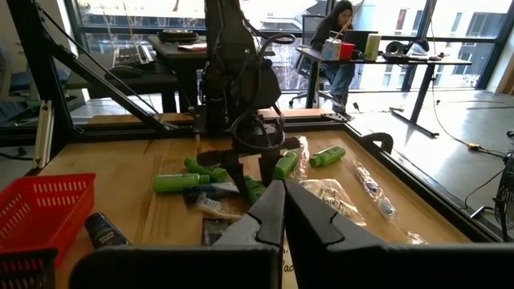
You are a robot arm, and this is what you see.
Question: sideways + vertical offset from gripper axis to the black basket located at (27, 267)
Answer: Move 275 millimetres to the left and 176 millimetres down.

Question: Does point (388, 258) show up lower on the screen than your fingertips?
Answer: Yes.

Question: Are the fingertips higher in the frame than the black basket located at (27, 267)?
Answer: Yes.

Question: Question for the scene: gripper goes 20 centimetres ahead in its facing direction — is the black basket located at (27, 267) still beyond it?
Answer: no

